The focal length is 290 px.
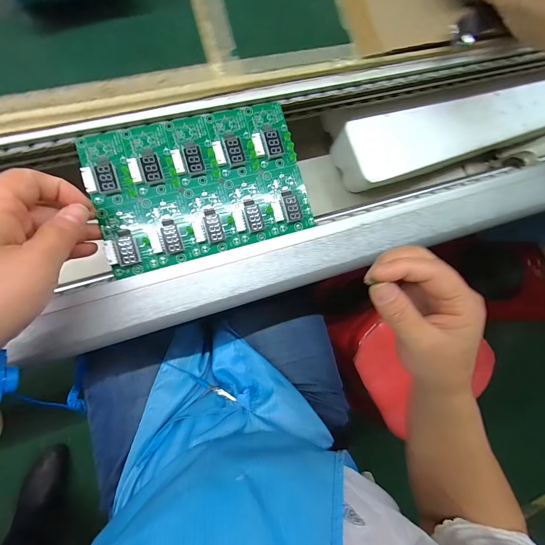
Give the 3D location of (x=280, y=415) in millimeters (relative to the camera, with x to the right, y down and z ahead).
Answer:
(10, 178, 355)

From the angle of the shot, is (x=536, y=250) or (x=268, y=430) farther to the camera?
(x=536, y=250)

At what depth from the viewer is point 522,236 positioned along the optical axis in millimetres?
660

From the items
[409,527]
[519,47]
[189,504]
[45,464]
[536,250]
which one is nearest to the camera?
[189,504]

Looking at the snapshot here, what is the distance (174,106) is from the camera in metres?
0.251

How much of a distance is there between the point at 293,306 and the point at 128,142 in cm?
32.1

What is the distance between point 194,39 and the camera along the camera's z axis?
0.262 metres

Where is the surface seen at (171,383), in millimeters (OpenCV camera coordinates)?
(-137, 151, 388)

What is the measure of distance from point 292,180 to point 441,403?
8.85 inches

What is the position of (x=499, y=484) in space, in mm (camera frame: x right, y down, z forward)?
(209, 195, 262)

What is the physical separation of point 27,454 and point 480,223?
1302mm

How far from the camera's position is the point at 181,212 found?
251 millimetres

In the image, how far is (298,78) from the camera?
0.884ft

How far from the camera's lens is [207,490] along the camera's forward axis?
19.9 cm

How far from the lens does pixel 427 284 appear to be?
195 millimetres

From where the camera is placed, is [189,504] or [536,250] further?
[536,250]

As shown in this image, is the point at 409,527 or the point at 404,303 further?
the point at 409,527

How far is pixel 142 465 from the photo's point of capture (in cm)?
33.8

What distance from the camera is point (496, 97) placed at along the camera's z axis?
385 mm

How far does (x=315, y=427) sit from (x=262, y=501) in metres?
0.179

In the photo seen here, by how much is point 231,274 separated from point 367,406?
570 millimetres

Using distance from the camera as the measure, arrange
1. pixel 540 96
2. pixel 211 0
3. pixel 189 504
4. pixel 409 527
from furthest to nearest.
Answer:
pixel 540 96 > pixel 211 0 > pixel 409 527 > pixel 189 504

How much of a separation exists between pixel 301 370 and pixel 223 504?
23.7 cm
